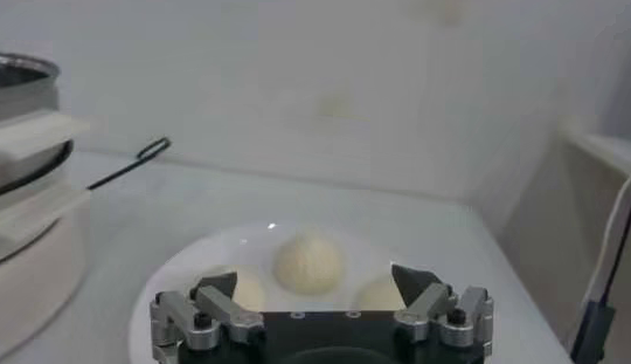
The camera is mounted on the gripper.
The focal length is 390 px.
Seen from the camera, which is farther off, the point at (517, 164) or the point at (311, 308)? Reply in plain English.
The point at (517, 164) is more distant.

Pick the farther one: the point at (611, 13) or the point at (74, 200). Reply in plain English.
Probably the point at (611, 13).

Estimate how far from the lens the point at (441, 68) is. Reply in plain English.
Its depth is about 63.8 centimeters.

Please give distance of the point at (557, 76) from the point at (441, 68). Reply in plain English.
It's about 18.8 centimeters.

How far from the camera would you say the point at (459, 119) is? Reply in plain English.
66.7 centimeters, roughly.

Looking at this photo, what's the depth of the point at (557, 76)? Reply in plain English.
Roughly 63.7 centimeters from the viewpoint.

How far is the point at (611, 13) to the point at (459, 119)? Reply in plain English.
roughly 26.1 centimeters

